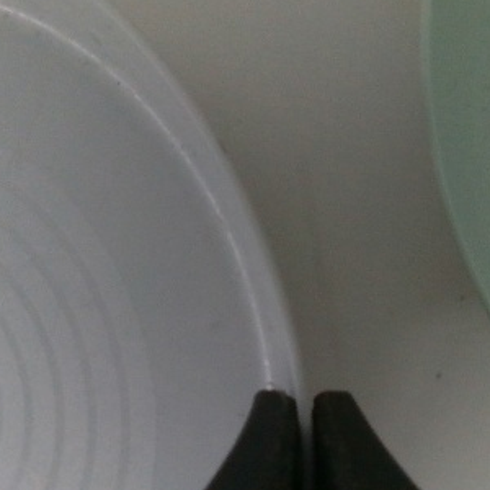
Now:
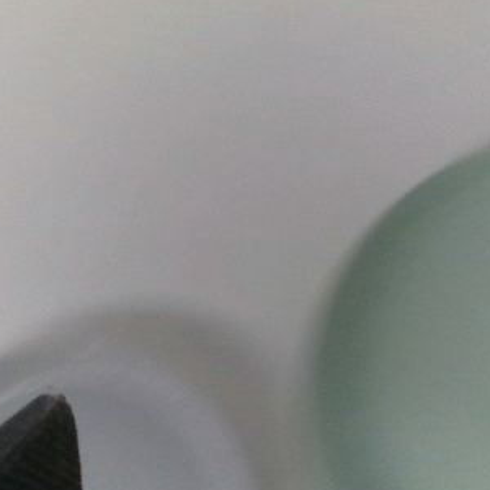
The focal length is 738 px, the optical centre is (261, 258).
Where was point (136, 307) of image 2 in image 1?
out of view
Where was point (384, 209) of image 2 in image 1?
out of view
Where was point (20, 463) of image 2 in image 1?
on the gripper
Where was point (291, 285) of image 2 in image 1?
out of view
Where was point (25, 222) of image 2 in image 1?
out of view
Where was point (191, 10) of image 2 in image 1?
out of view
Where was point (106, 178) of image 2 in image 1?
out of view
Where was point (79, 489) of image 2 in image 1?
on the gripper
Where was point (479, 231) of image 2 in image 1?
out of view
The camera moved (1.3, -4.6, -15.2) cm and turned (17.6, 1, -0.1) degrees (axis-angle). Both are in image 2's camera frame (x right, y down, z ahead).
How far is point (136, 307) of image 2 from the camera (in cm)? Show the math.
Same point in image 1: out of view, so can't triangulate
Depth by eye ≈ 32.8 cm
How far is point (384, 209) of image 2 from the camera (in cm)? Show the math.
Same point in image 1: out of view, so can't triangulate
Depth by eye ≈ 31.1 cm
